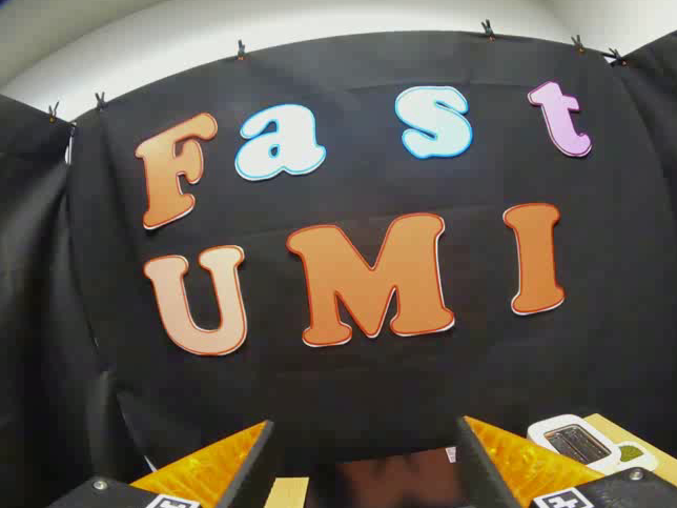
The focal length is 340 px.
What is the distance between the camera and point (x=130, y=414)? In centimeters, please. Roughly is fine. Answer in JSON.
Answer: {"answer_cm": 77}
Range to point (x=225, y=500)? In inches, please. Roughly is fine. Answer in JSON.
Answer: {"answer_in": 3}
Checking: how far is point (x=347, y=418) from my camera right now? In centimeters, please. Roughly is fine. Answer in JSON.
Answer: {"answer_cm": 74}
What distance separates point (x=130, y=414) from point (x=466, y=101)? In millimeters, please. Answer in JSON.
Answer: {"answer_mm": 1390}
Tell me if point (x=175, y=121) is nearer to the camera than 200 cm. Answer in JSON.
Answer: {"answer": true}
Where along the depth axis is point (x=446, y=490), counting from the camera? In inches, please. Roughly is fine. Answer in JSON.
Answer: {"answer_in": 14}
